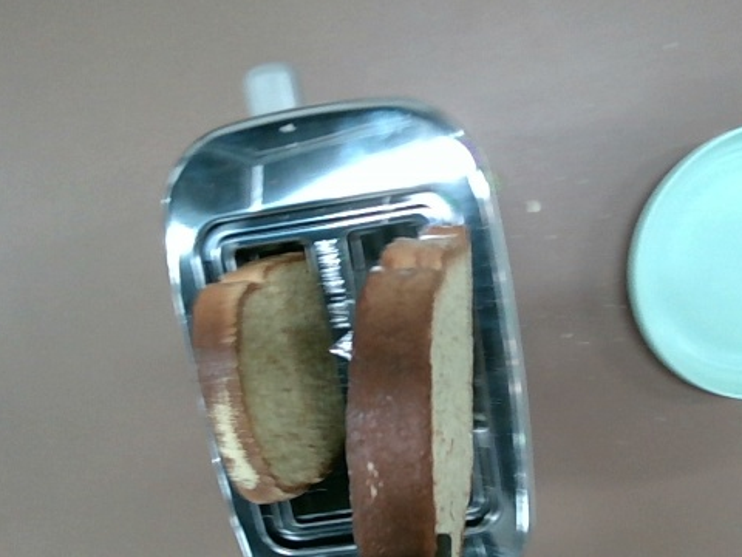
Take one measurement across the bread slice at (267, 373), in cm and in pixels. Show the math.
Real size ≈ 10.4 cm
Edge pixels: (245, 267), (294, 495)
Size in the image = √((294 - 245)² + (495 - 267)²) = 233 px
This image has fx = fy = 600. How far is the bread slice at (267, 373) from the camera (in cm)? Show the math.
Distance = focal length · real size / size in the image = 600 · 10.4 / 233 = 26.8 cm
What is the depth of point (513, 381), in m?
0.286
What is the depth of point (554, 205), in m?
0.444
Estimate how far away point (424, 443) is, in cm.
13.5
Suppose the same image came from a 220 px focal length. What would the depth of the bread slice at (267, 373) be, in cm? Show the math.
Distance = focal length · real size / size in the image = 220 · 10.4 / 233 = 9.8 cm
